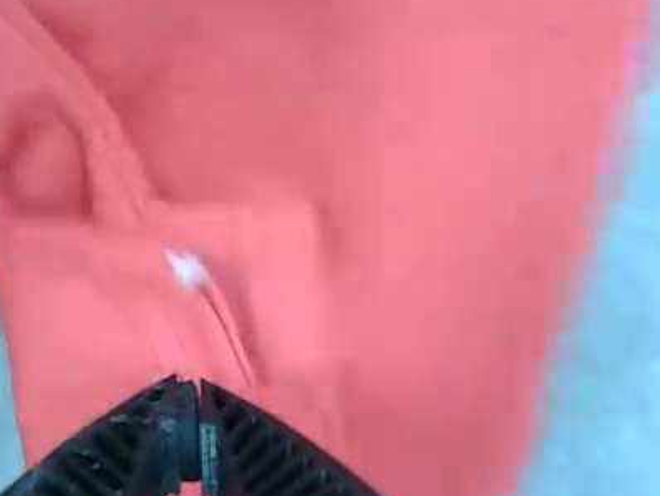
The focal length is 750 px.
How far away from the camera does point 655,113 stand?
0.162 meters

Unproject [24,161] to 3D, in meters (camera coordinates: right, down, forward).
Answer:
(-0.061, -0.017, 0.147)

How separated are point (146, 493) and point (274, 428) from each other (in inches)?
0.89

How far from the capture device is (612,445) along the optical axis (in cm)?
19.6

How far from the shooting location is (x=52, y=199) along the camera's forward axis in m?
0.148

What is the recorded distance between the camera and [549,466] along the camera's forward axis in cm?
19.8

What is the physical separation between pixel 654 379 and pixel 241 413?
11.2 centimetres

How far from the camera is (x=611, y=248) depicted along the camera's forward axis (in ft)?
0.570

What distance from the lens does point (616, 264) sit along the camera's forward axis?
0.575 ft

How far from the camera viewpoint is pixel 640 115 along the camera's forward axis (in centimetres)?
16.2

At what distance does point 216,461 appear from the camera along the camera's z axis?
0.117m

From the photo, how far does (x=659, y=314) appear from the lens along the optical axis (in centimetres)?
18.2

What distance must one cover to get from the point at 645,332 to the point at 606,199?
0.036 metres

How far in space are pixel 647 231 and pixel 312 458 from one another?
3.94 inches

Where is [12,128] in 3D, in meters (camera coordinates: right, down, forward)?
(-0.062, -0.024, 0.145)

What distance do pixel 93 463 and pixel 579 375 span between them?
4.91 inches

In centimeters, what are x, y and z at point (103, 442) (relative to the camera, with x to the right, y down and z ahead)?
(-3.4, 2.9, 10.8)
